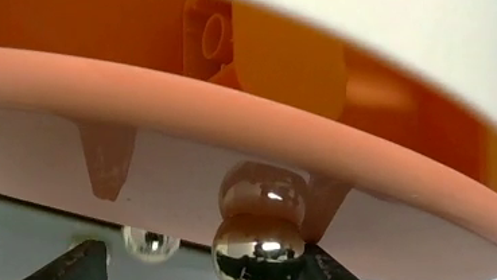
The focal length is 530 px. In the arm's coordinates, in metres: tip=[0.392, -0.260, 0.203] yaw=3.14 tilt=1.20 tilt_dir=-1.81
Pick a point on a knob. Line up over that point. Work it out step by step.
Knob: at (259, 253)
Spot straight below the gripper: (198, 254)
Error right in the image: about 0.000 m
Error up in the image: about -0.004 m
Image right, in the arm's axes = (cos(yaw), sin(yaw)) = (cos(3.14), sin(3.14)) = (-1.000, 0.002)
Image up, in the arm's axes = (-sin(yaw), cos(yaw)) = (-0.002, -1.000)
Move = error right * image right + error up * image up = 0.000 * (-1.000, 0.002) + (-0.004) * (-0.002, -1.000) = (0.000, 0.004) m
Goal = tip + move = (0.392, -0.260) + (0.000, 0.004) = (0.392, -0.256) m
Distance to move = sqrt(0.000^2 + 0.004^2) = 0.004 m
Lined up before the move (within 0.02 m)? 0.004 < 0.02, so yes
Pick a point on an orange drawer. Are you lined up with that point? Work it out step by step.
Orange drawer: at (66, 116)
Spot straight below the gripper: (198, 254)
Error right in the image: about -0.049 m
Error up in the image: about 0.016 m
Image right, in the arm's axes = (cos(yaw), sin(yaw)) = (cos(3.14), sin(3.14)) = (-1.000, 0.002)
Image up, in the arm's axes = (-sin(yaw), cos(yaw)) = (-0.002, -1.000)
Move = error right * image right + error up * image up = -0.049 * (-1.000, 0.002) + 0.016 * (-0.002, -1.000) = (0.049, -0.016) m
Goal = tip + move = (0.392, -0.260) + (0.049, -0.016) = (0.441, -0.276) m
Distance to move = sqrt(0.049^2 + (-0.016)^2) = 0.052 m
Lined up (within 0.02 m)? 0.052 >= 0.02, so no
